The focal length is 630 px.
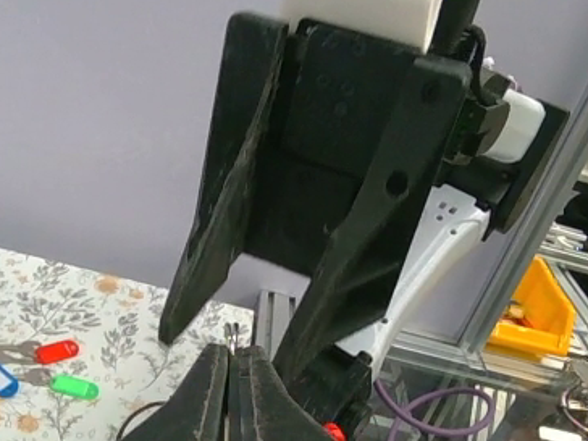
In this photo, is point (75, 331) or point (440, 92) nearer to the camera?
point (440, 92)

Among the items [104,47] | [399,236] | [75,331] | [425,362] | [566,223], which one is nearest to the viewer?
[399,236]

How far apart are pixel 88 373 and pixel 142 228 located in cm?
25.2

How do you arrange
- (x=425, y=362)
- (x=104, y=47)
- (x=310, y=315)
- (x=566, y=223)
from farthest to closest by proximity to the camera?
(x=566, y=223)
(x=425, y=362)
(x=104, y=47)
(x=310, y=315)

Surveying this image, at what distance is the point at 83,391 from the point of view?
594 mm

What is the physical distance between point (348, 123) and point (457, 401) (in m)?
0.62

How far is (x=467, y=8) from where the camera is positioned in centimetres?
30.0

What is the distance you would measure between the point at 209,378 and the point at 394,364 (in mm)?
752

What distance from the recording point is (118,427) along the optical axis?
57.0 centimetres

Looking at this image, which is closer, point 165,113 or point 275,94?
point 275,94

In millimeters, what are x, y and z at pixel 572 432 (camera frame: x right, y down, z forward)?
(348, 265, 789)

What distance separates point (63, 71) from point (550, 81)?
0.56m

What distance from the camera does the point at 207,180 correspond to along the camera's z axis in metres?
0.23

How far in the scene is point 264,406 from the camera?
100 mm

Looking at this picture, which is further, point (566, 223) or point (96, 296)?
point (566, 223)

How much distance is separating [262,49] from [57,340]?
20.47 inches

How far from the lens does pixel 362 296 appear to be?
0.24 metres

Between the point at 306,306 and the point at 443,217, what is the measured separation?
15.42 inches

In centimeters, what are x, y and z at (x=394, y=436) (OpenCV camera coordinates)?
(10.9, 23.5, 67.4)

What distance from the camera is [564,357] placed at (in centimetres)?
92.5

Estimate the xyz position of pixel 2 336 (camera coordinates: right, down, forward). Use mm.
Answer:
(-309, 122, 633)

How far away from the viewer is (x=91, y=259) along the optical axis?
844mm

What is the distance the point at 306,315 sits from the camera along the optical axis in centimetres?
20.5
